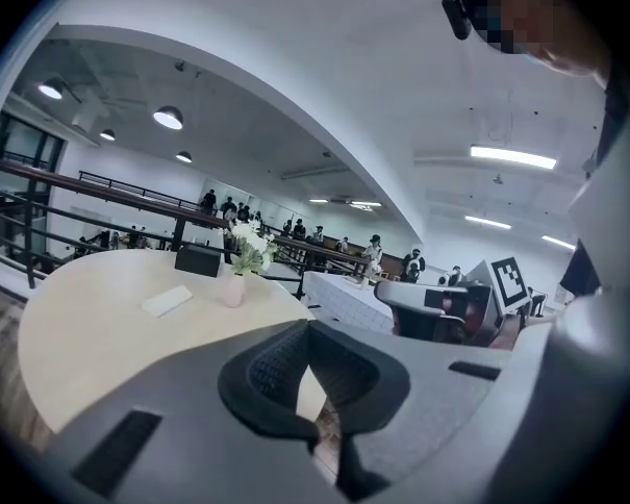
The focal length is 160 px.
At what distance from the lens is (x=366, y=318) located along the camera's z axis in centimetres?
105.2

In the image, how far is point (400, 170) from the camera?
2.654 meters

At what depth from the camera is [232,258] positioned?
474 millimetres

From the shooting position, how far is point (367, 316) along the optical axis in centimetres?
105.0

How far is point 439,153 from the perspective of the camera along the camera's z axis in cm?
238.4

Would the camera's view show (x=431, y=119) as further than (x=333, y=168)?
No

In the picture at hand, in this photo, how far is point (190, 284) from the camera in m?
0.515

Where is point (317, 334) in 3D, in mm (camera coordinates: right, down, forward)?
(2, 54, 96)

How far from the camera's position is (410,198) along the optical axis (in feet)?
10.757

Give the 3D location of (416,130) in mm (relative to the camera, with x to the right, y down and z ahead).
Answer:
(1829, -2147, 2100)

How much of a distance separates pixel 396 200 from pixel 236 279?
2983 mm

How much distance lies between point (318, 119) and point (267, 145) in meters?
3.306

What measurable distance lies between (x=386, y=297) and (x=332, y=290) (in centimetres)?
115.8

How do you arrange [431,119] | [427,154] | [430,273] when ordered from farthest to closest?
[430,273], [427,154], [431,119]

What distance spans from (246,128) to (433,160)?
4.357 metres

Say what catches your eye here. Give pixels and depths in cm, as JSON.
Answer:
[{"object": "flowers", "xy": [250, 244], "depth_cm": 49.0}]

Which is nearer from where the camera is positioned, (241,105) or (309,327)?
(309,327)

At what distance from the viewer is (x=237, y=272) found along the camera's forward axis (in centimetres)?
49.7
